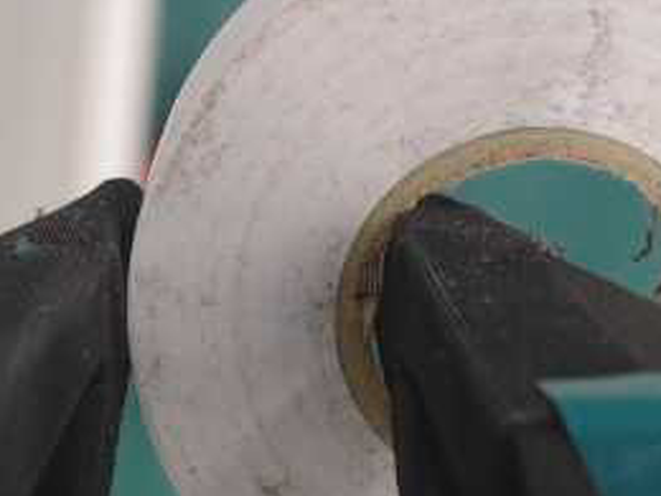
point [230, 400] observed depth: 14.9 cm
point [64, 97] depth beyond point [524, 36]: 21.7 cm
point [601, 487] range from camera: 8.5 cm
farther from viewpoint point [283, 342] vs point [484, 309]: Point [283, 342]
